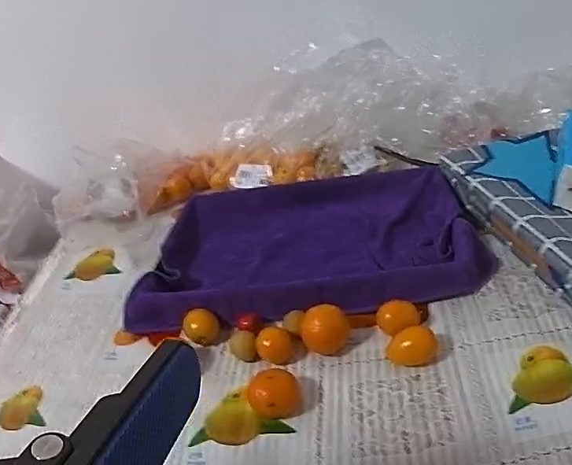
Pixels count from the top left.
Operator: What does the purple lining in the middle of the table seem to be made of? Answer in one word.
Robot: Fabric
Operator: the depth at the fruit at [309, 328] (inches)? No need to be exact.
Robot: About 16 inches
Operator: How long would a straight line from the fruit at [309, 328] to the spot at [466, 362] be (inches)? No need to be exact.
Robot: About 5 inches
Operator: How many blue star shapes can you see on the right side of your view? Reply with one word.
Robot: One
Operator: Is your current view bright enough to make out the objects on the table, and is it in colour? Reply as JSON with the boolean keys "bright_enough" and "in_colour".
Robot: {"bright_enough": true, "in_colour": true}
